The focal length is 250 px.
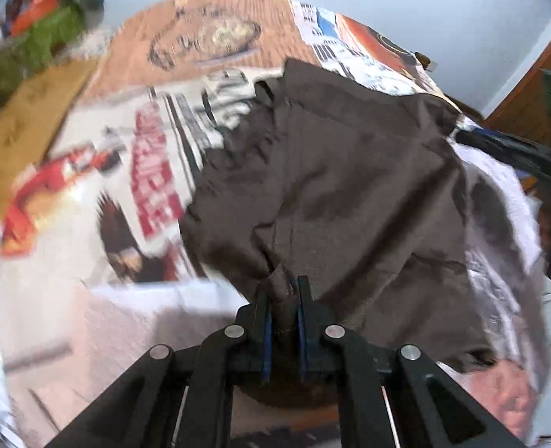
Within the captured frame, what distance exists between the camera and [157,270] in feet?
0.50

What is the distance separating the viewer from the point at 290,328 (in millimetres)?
109

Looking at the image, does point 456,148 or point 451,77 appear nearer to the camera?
point 456,148

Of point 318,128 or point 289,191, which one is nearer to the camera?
point 289,191

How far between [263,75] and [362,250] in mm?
282

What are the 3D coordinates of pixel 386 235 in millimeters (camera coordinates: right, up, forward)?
(78, -8, 159)

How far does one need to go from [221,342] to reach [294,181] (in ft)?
0.43

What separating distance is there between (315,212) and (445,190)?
0.14 m

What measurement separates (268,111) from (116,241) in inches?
7.21

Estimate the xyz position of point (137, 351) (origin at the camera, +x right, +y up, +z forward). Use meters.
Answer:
(-0.090, -0.082, 0.124)

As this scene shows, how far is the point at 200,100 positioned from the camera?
28.1cm

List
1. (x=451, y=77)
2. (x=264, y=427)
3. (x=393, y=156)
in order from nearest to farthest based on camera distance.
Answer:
(x=264, y=427) → (x=393, y=156) → (x=451, y=77)

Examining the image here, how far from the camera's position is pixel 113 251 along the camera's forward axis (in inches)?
6.18

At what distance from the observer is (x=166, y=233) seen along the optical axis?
0.16 meters

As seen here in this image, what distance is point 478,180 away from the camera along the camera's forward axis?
22.4cm

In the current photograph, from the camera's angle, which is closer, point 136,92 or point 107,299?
point 107,299

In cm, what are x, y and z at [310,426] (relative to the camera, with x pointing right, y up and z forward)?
(1.7, -10.8, 9.6)

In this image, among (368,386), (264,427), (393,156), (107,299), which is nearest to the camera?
(368,386)

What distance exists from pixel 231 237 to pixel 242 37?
16.32 inches

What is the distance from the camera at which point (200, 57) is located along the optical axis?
34.7 cm

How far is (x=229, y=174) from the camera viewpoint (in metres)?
0.18

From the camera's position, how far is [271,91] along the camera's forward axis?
234mm
